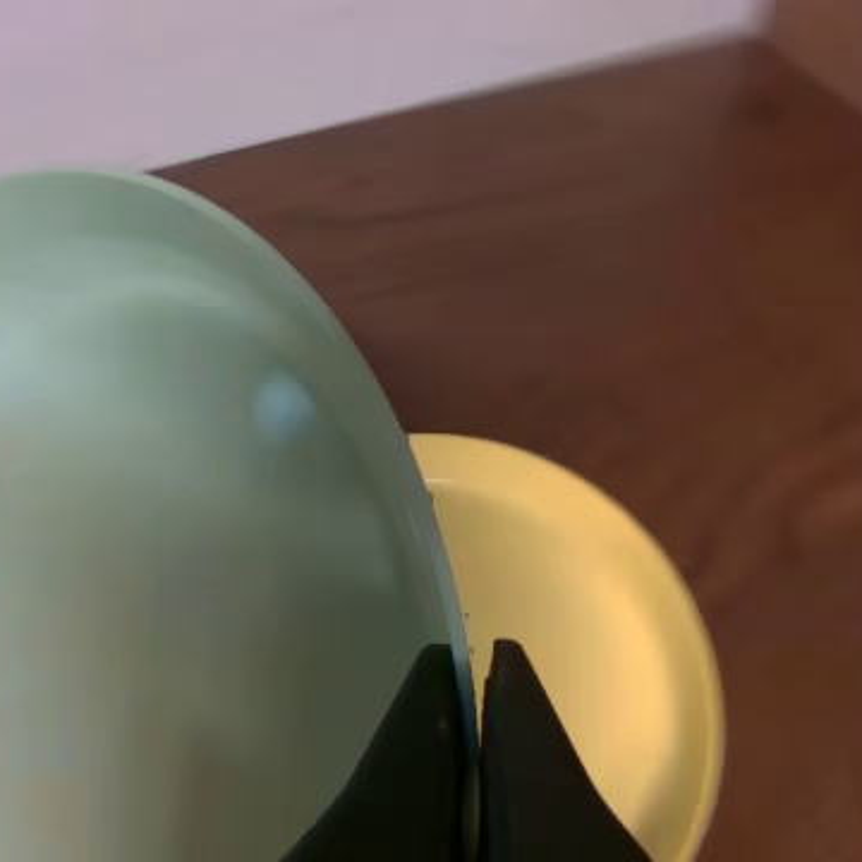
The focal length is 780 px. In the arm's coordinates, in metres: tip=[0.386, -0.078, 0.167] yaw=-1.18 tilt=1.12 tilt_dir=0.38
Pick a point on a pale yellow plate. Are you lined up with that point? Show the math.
Pale yellow plate: at (578, 626)
Spot straight below the gripper: below the image
Error right in the image ~ 0.046 m
Error up in the image ~ 0.093 m
Image right, in the arm's axes = (cos(yaw), sin(yaw)) = (cos(-1.18), sin(-1.18)) = (0.381, -0.925)
Image up, in the arm's axes = (-sin(yaw), cos(yaw)) = (0.925, 0.381)
Move = error right * image right + error up * image up = 0.046 * (0.381, -0.925) + 0.093 * (0.925, 0.381) = (0.104, -0.007) m
New position = tip + move = (0.386, -0.078) + (0.104, -0.007) = (0.490, -0.085) m
Length of the move = sqrt(0.104**2 + (-0.007)**2) = 0.104 m
Lined up (within 0.02 m)? 0.104 >= 0.02, so no
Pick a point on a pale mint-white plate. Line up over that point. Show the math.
Pale mint-white plate: at (63, 527)
Spot straight below the gripper: below the image
Error right in the image ~ -0.059 m
Error up in the image ~ 0.028 m
Image right, in the arm's axes = (cos(yaw), sin(yaw)) = (cos(-1.18), sin(-1.18)) = (0.381, -0.925)
Image up, in the arm's axes = (-sin(yaw), cos(yaw)) = (0.925, 0.381)
Move = error right * image right + error up * image up = -0.059 * (0.381, -0.925) + 0.028 * (0.925, 0.381) = (0.003, 0.065) m
New position = tip + move = (0.386, -0.078) + (0.003, 0.065) = (0.389, -0.013) m
Length of the move = sqrt(0.003**2 + 0.065**2) = 0.065 m
Lined up before the move (within 0.02 m)? 0.065 >= 0.02, so no
